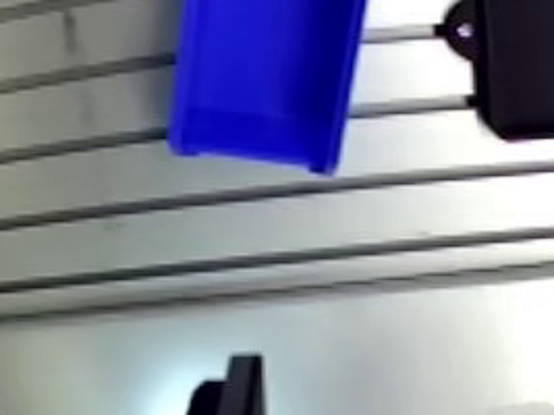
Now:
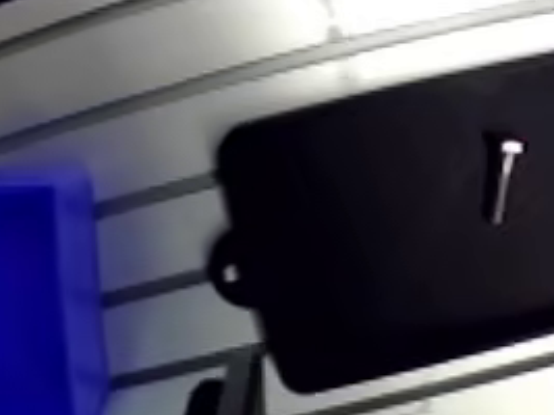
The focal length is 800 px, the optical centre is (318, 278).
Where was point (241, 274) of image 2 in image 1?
[473, 32]
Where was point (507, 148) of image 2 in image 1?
out of view
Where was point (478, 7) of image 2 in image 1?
out of view
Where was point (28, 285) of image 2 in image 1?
[282, 14]
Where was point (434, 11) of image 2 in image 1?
out of view
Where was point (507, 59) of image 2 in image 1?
out of view
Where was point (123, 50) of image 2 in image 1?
out of view
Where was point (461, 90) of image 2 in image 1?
out of view
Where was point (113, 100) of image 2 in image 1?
out of view
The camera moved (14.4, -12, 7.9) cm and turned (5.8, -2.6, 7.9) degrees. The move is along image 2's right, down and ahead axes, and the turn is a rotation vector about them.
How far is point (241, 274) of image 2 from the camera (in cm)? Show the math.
In image 1: (473, 32)
Lens distortion: too large to triangulate
Depth by eye: about 42.3 cm
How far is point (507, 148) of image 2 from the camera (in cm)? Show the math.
In image 1: out of view, so can't triangulate
Depth by eye: about 39.4 cm
